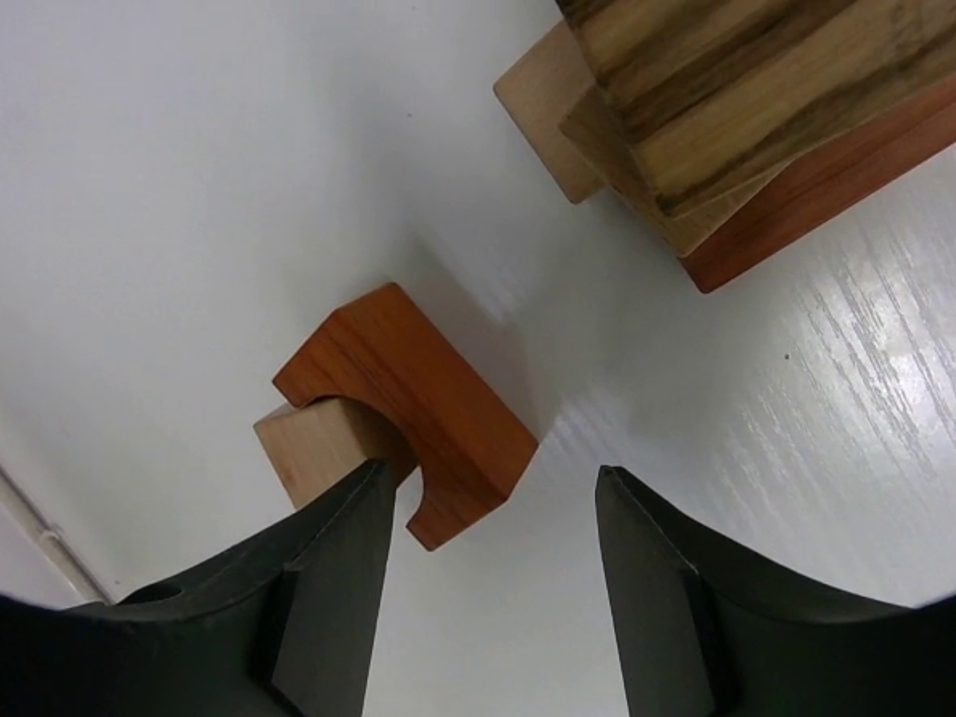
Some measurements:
Query: Which side of the arch, right or left, should a spoon go if it must sit between the arch and the part-built tower in the picture?
Result: right
Query: If objects were handed over in order from the top of the image to the bottom, which of the arch or the part-built tower would be handed over last?
Result: the arch
Query: Trimming the image from the top edge downward, which of the tan cube seen at (302, 453) or the part-built tower stays visible longer?
Result: the tan cube
Query: If the tan cube seen at (302, 453) were shoved to the left across the picture, would it head toward the middle or the edge?
Result: the edge
Query: When the part-built tower is dragged toward the photo's centre, which side of it leads, left or right?
Result: left
